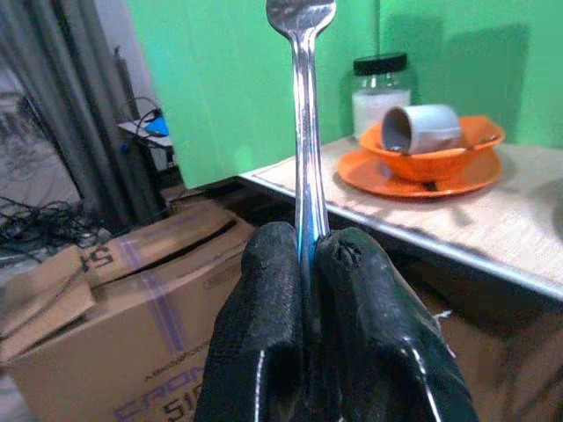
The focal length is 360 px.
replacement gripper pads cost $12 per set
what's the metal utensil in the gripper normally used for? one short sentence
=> It's normally used for eating or serving food.
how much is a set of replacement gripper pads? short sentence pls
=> A set of replacement gripper pads costs $12.
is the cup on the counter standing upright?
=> No, it's on its side.
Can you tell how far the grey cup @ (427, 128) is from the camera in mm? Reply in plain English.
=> Around 465 millimetres.
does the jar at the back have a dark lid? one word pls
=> Yes
